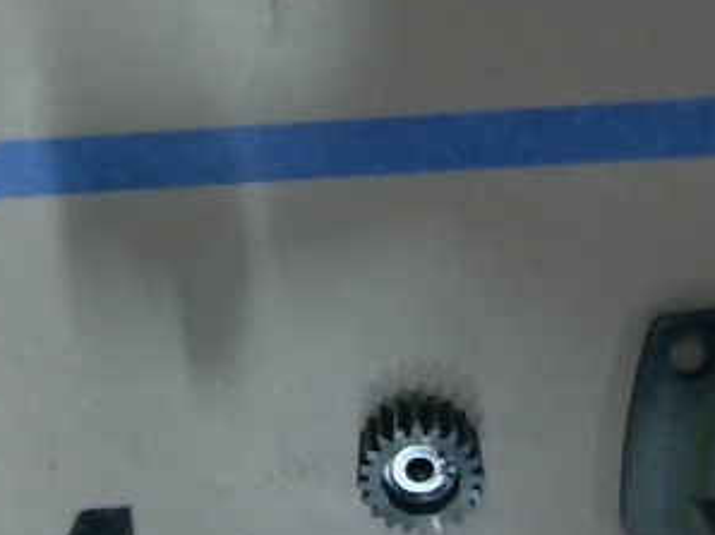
What does the gear measure across in meters? Round it. Digits only.
=> 0.02
